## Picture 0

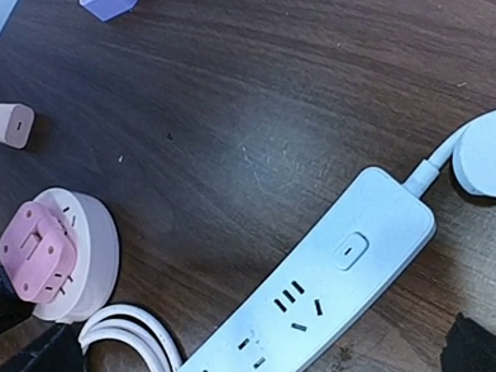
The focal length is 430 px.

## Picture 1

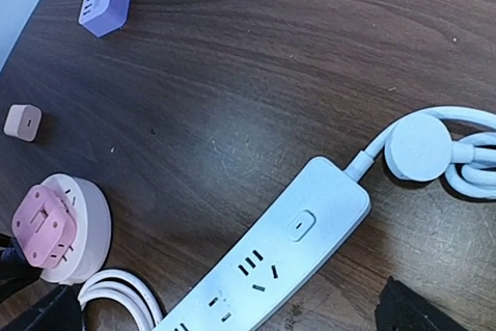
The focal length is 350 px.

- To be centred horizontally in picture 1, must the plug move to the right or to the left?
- Right.
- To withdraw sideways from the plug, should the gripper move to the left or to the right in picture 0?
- Right.
